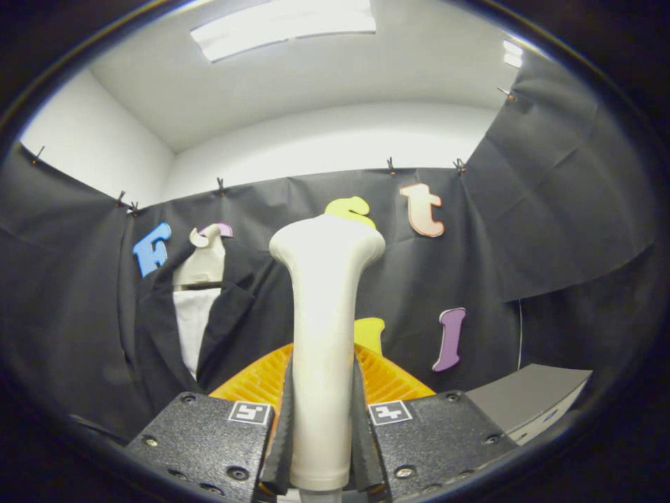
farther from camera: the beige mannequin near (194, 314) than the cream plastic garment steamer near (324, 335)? yes
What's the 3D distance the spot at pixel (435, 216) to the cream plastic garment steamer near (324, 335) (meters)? Estimated: 0.953 m.
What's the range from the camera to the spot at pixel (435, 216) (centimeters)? Maybe 92.7 cm.
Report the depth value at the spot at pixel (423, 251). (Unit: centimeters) It's roughly 86.9 cm from the lens.
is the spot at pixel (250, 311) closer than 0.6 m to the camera yes
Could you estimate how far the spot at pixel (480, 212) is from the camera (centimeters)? Approximately 91.3 cm.
